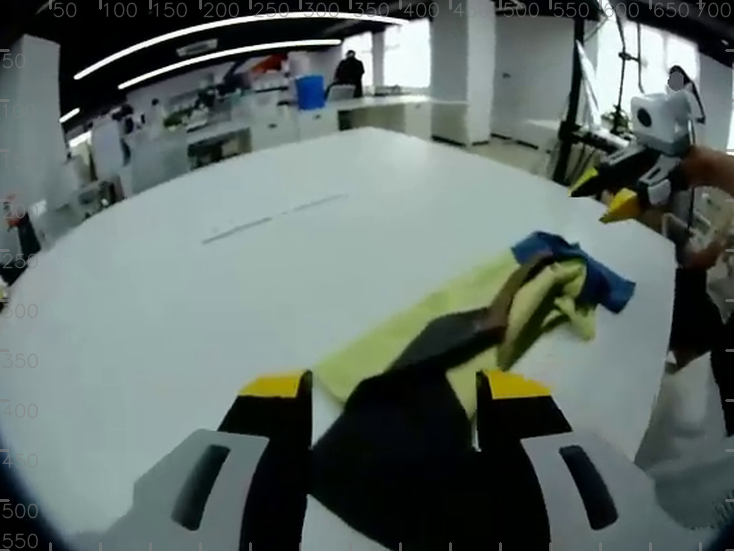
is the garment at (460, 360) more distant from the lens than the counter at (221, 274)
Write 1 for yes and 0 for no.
0
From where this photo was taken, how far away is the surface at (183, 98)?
4096 millimetres.
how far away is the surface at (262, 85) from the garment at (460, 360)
6487 millimetres.
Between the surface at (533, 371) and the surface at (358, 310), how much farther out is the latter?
76 millimetres.
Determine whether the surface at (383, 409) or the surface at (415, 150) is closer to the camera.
The surface at (383, 409).
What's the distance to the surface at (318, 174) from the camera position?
617 millimetres.
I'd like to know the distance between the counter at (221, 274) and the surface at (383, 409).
277 millimetres.
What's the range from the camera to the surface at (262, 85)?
4692 millimetres.
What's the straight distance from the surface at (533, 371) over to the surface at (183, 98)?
6747 millimetres.
